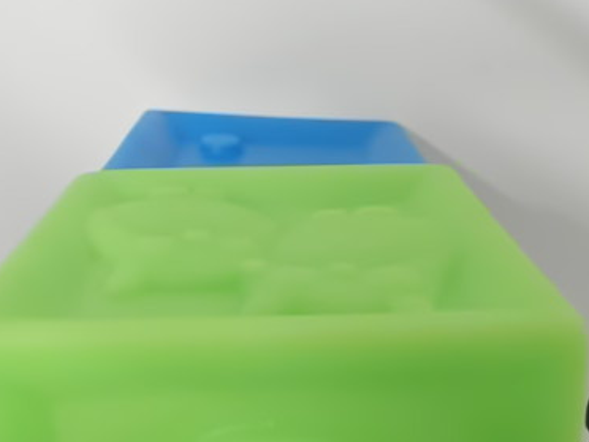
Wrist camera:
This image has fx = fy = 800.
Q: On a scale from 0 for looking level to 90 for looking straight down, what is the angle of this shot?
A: Around 72 deg.
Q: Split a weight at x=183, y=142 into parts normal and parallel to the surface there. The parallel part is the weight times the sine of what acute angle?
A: Around 84 deg.
